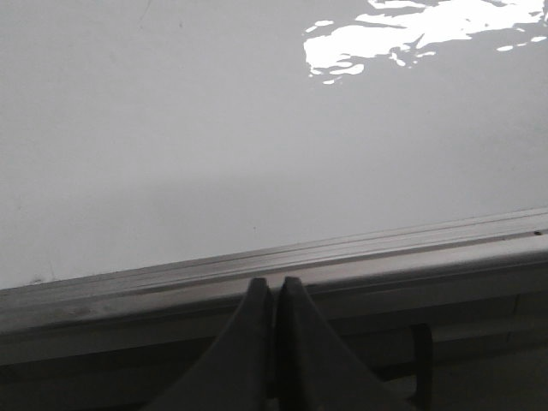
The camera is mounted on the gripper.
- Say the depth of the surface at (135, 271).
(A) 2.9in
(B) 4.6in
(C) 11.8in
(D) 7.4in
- (D) 7.4in
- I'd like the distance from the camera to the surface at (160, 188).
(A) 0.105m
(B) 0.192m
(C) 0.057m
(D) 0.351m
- (B) 0.192m
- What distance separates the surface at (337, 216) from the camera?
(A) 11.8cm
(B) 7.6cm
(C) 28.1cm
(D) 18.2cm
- (D) 18.2cm
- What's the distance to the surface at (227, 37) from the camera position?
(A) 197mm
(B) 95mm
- (A) 197mm
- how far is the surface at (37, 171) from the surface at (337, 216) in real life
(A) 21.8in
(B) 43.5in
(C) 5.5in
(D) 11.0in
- (C) 5.5in
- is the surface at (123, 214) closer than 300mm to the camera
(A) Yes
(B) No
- (A) Yes
